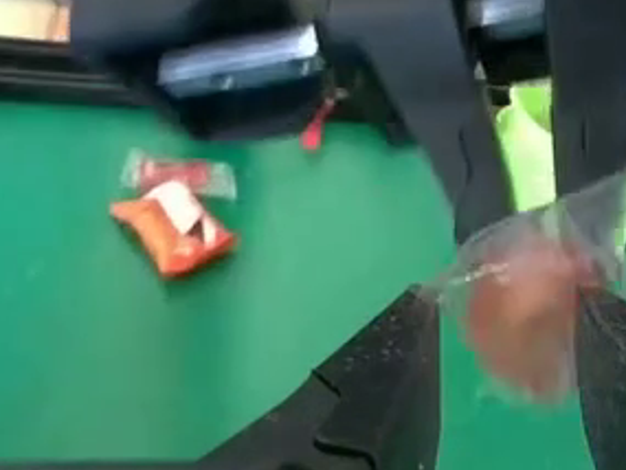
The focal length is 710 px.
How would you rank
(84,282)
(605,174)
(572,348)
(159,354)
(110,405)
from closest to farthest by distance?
(572,348), (605,174), (110,405), (159,354), (84,282)

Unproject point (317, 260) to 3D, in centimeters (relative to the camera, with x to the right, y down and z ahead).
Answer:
(0.5, 1.7, 49.6)

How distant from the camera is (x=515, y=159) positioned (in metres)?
0.477

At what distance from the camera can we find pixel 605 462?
87 mm

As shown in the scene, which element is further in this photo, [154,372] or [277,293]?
[277,293]

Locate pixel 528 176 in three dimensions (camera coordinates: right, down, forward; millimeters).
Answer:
(148, -40, 471)

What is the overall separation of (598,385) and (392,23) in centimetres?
7.8

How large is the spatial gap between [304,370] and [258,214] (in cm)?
14.2

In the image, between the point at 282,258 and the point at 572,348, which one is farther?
the point at 282,258

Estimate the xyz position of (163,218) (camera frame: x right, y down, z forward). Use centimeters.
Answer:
(-9.3, -1.1, 48.4)

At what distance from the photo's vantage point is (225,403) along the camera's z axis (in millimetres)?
400

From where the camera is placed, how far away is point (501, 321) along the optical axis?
108mm

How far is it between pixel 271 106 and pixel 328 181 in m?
0.374

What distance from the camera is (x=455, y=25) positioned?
131 millimetres

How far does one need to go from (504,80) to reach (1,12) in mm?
628

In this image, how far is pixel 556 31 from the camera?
0.125m

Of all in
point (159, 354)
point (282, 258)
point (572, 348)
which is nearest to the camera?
point (572, 348)

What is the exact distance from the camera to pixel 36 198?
505 millimetres

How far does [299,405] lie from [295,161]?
0.518 m

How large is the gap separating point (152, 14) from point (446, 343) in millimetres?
342

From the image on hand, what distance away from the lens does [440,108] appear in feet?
0.453

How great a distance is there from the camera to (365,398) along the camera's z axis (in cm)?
7.0

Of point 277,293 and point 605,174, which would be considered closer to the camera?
point 605,174
